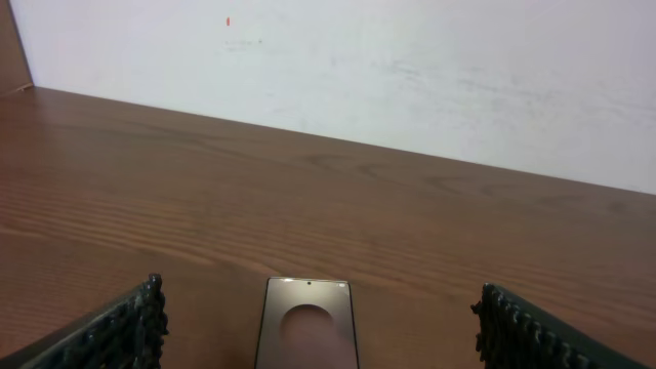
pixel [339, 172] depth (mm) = 507
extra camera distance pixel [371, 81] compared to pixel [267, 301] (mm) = 263
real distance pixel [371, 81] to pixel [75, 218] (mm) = 444
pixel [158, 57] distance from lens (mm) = 544
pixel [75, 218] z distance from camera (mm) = 335
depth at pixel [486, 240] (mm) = 425
